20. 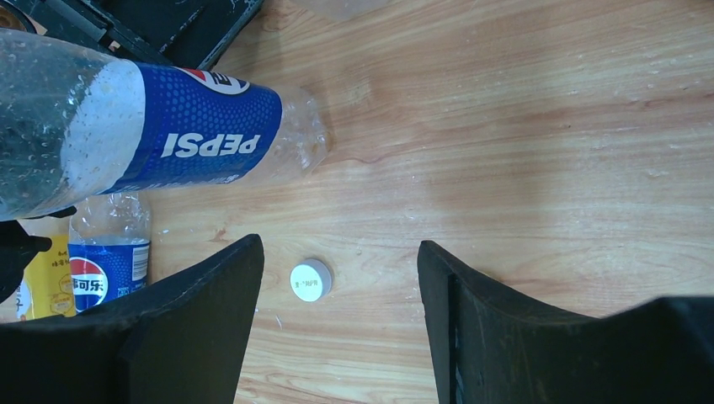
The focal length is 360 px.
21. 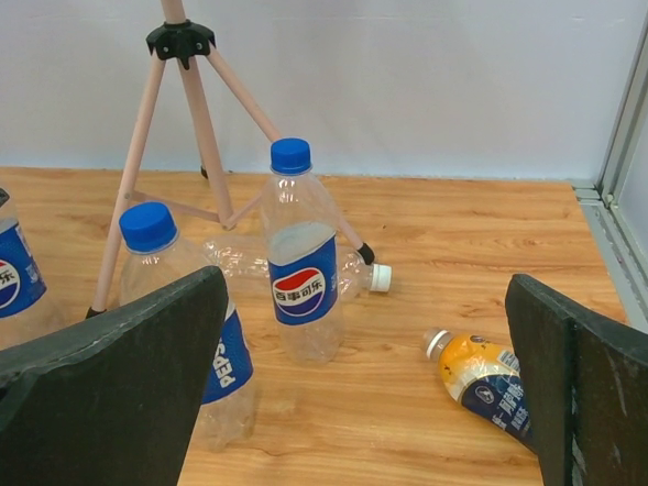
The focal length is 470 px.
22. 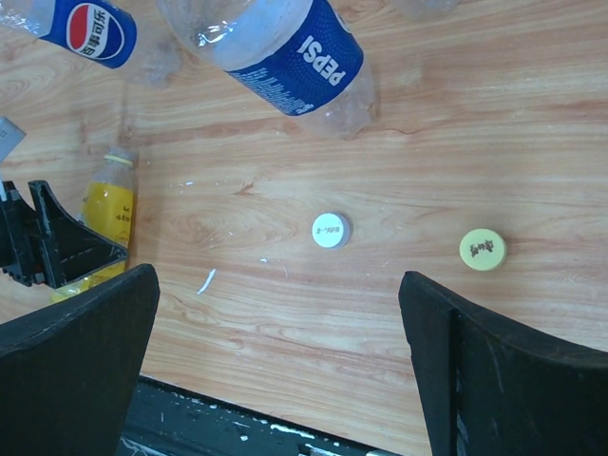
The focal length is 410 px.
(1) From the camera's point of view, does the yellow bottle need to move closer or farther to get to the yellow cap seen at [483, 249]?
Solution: Closer.
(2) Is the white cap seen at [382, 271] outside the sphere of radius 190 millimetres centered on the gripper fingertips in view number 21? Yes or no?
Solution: Yes.
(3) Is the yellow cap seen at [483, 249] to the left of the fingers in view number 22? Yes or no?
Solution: No.
